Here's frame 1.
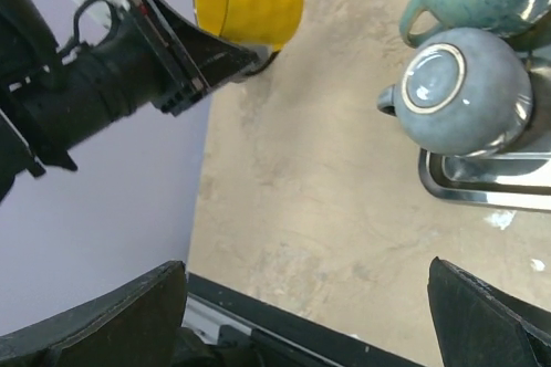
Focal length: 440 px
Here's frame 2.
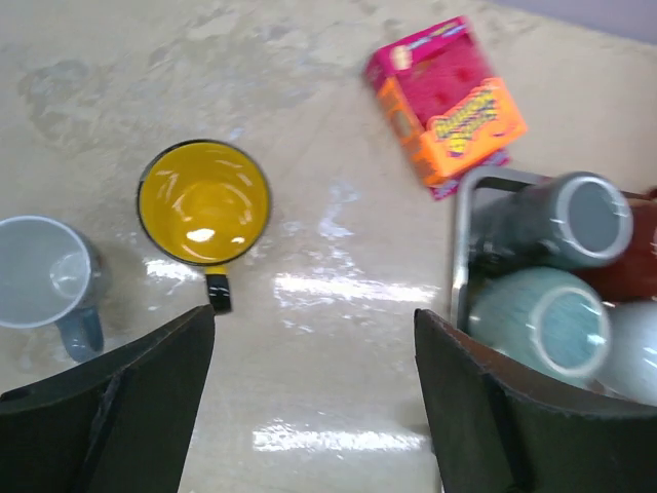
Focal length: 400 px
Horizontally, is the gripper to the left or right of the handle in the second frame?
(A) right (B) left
A
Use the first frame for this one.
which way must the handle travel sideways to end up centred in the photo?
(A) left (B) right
A
